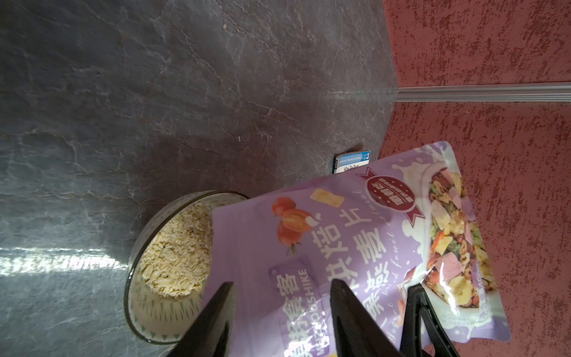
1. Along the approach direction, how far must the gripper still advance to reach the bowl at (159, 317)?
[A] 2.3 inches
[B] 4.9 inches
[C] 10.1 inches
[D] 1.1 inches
D
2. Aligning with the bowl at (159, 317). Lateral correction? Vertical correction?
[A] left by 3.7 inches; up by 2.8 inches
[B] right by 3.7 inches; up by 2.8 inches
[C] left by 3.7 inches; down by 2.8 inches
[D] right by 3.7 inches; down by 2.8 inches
C
